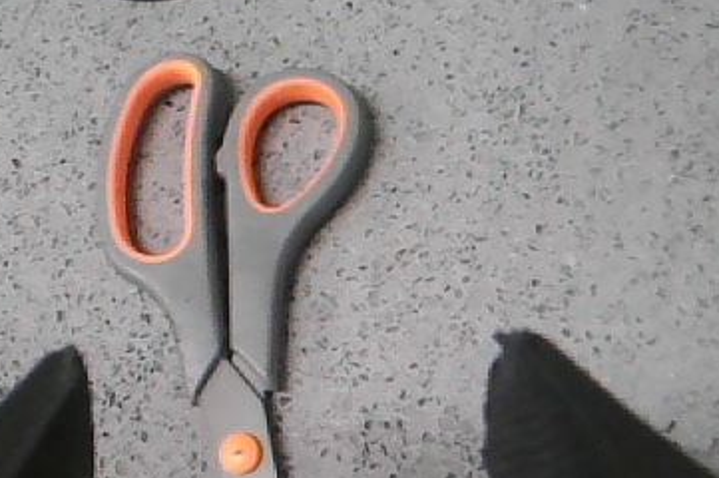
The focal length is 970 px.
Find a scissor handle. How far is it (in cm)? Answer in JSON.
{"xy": [269, 238], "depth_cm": 25.7}
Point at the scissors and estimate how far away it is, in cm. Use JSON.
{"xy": [220, 283], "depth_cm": 25.5}
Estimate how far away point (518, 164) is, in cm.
26.7
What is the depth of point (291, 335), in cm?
25.3
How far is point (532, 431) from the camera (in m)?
0.097
